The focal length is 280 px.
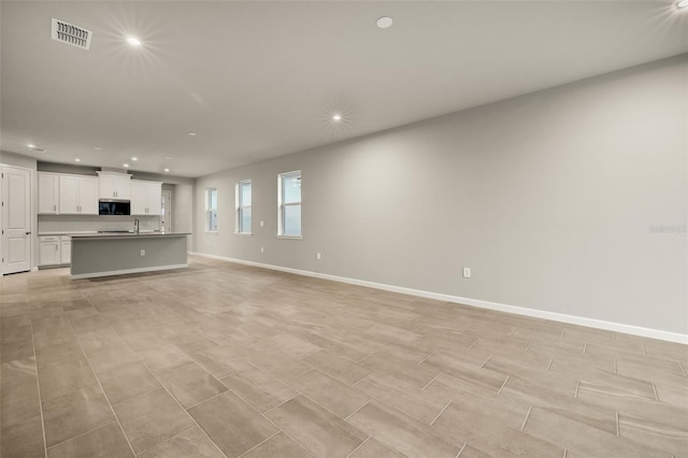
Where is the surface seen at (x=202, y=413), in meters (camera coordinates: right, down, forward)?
(-0.81, 1.05, 1.60)

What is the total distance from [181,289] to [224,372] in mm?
3112

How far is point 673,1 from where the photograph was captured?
2.01 meters

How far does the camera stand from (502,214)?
3.54 metres

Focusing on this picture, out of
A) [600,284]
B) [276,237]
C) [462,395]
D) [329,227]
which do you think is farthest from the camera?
[276,237]

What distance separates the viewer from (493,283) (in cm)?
359

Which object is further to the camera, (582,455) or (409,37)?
(409,37)

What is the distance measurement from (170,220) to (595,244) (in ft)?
37.1

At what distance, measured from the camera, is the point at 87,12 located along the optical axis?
2.09 metres

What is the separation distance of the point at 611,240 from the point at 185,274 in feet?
22.7

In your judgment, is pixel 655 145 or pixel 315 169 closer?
pixel 655 145

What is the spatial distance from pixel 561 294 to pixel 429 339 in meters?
1.73

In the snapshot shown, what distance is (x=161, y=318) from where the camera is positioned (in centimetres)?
320

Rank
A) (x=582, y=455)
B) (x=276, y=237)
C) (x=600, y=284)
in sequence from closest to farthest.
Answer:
(x=582, y=455)
(x=600, y=284)
(x=276, y=237)

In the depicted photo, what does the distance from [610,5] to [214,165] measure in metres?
7.72

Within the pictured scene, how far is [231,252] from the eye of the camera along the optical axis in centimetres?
816

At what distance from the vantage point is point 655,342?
260 centimetres

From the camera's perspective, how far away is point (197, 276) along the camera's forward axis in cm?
574

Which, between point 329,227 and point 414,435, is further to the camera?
point 329,227

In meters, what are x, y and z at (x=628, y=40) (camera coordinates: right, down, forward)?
(2.44, -1.62, 2.40)

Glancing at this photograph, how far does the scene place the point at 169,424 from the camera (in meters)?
1.51

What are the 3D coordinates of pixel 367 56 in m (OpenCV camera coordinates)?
(0.22, -1.62, 2.63)

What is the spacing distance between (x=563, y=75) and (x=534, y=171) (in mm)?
1003
